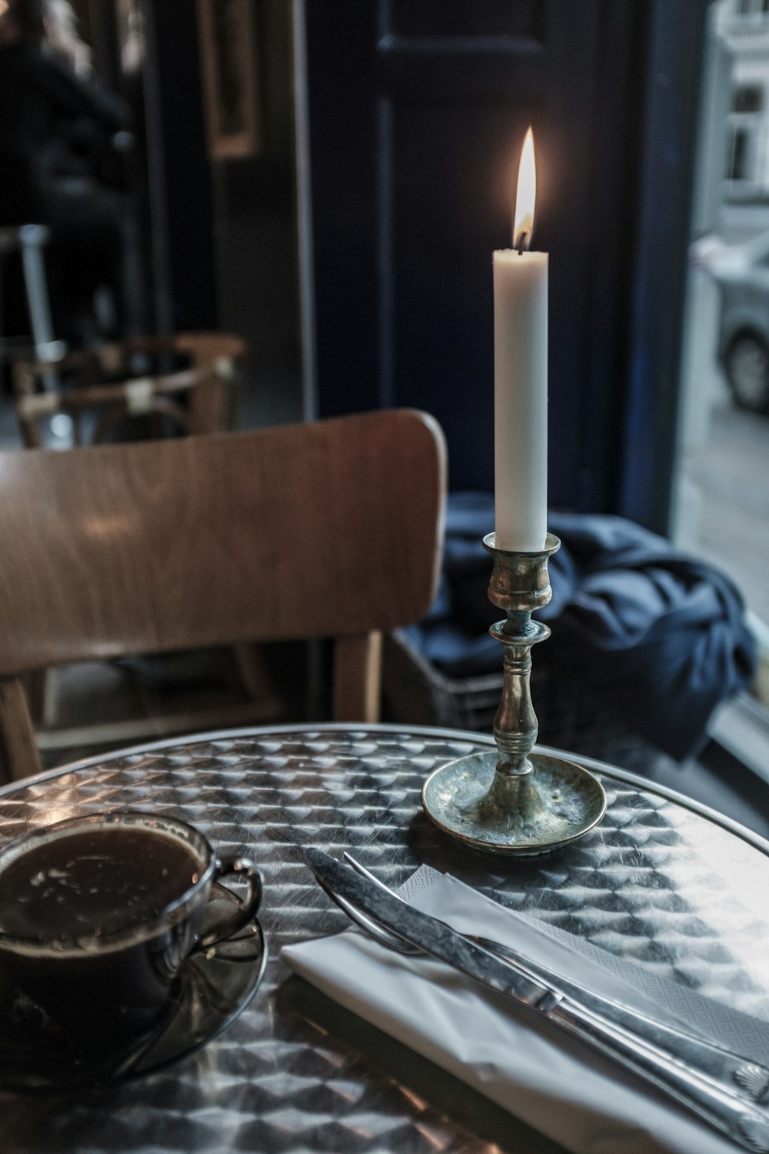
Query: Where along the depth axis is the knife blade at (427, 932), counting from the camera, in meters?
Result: Around 0.61 m.
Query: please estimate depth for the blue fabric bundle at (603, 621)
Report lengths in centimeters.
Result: Roughly 134 cm.
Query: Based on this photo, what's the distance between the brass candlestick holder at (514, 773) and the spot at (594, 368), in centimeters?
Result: About 102 cm.
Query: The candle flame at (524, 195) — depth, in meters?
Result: 0.64 m from the camera.
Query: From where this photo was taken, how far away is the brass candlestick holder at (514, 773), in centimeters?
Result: Looks like 69 cm.
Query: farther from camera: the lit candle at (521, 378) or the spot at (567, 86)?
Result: The spot at (567, 86) is the more distant one.
